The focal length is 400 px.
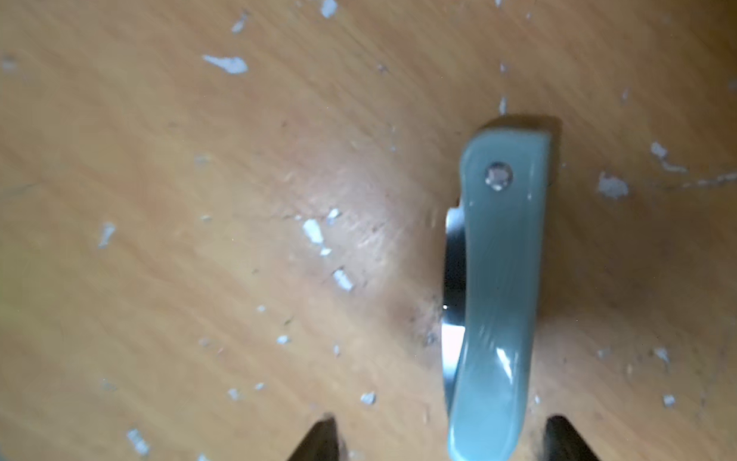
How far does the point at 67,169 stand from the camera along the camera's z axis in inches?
5.43

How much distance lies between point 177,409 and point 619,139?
0.167 meters

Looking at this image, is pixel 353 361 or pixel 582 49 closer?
pixel 582 49

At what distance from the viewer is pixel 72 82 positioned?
0.128 m

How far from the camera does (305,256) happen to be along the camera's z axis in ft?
0.414

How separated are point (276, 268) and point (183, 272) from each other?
0.032 m

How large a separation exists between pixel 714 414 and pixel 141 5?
19.6 cm

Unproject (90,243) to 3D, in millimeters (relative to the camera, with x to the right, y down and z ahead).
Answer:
(-88, 3, 145)

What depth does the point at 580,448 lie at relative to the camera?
3.00 inches

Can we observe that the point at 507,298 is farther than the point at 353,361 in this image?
No

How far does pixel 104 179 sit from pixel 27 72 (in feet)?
0.112

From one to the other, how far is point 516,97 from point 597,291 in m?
0.056

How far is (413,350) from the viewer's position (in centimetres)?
12.6

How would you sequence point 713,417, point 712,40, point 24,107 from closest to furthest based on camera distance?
point 712,40
point 713,417
point 24,107

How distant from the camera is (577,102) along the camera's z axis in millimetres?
93

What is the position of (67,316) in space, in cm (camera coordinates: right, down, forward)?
(-10.2, 2.7, 15.7)

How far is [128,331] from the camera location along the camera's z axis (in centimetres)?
15.2

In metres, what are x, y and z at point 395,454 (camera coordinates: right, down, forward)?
(0.010, 0.072, 0.141)

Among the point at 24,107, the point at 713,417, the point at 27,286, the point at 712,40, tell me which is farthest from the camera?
the point at 27,286

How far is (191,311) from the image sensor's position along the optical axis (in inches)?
5.63

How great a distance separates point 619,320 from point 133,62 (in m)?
0.153

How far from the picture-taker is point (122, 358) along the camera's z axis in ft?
0.514

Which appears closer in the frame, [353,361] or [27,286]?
[353,361]
